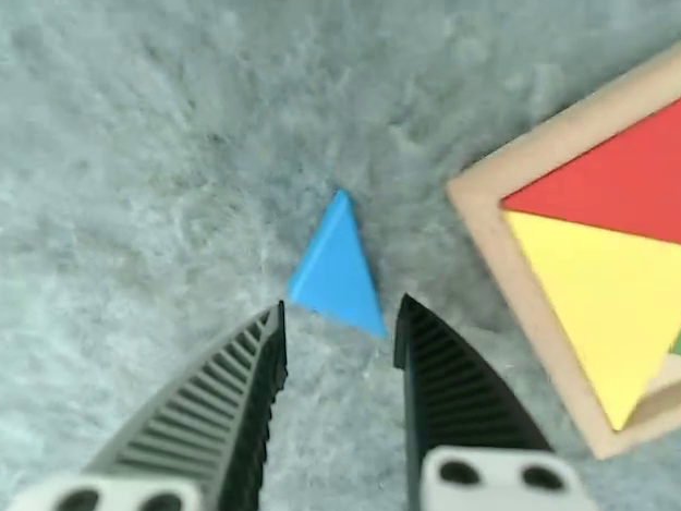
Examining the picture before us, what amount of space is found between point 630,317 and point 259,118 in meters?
0.119

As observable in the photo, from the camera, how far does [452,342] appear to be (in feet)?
0.351

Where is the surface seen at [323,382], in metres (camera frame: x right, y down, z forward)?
(-0.006, 0.041, 0.161)

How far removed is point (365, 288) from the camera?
0.141m

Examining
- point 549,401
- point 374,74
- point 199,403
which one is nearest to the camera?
point 199,403

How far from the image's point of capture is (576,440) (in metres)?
0.179

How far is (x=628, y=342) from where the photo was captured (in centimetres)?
15.0

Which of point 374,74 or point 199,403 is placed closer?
point 199,403

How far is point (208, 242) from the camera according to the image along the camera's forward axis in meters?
0.139

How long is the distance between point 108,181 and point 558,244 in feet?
0.399

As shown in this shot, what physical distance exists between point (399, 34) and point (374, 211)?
4.5 cm

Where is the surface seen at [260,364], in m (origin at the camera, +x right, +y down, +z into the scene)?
(-0.016, 0.022, 0.102)

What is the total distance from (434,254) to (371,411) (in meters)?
0.059

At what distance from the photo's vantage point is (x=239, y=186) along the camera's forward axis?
0.133 meters

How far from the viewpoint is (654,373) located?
0.156 m

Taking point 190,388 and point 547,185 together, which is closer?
point 190,388

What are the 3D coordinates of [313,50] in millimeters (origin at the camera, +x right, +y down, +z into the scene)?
(-7, -50, 120)

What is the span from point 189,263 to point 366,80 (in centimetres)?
7.0

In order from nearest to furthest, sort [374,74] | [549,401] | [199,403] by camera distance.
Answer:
[199,403] < [374,74] < [549,401]

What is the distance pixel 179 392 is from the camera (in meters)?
0.091

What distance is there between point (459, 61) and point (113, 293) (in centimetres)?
11.4

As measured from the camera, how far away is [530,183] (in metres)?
0.128
